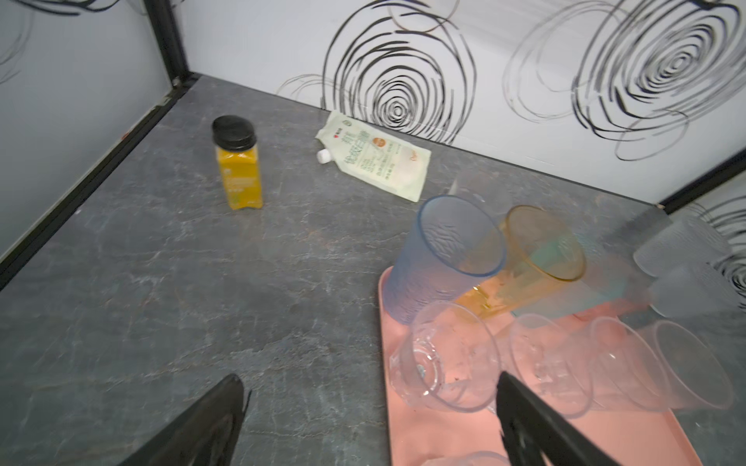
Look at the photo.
If the turmeric bottle at 234,136 were pushed sideways toward the image's nearest edge, would it go right or left?
left
If a hand at the photo's centre retreats from the turmeric bottle at 234,136, does it go right or left?
right
